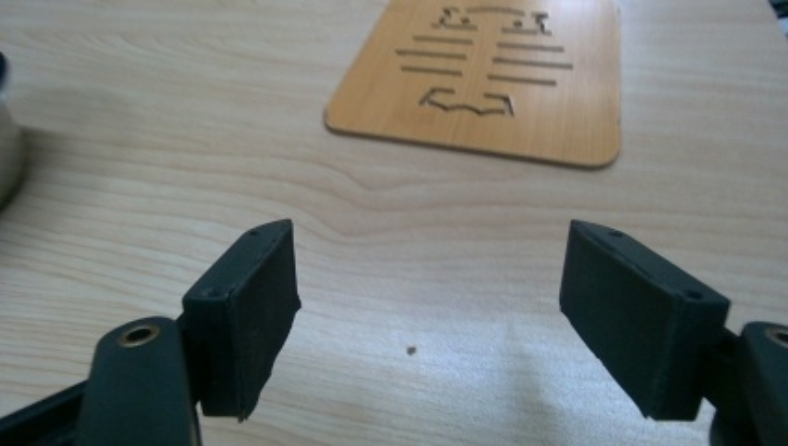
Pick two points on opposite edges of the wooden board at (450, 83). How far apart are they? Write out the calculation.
Physical size ≈ 14.1 cm
Opposite edges: (342, 83), (617, 83)
Size in pixels = 617 - 342 = 275 px
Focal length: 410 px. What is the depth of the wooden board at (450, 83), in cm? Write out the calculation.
Depth = focal length · physical size / size in pixels = 410 · 14.1 / 275 = 21.0 cm
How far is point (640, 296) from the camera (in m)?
0.073
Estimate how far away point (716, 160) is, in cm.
16.8
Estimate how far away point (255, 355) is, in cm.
7.3
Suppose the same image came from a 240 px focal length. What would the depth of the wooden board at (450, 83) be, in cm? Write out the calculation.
Depth = focal length · physical size / size in pixels = 240 · 14.1 / 275 = 12.3 cm
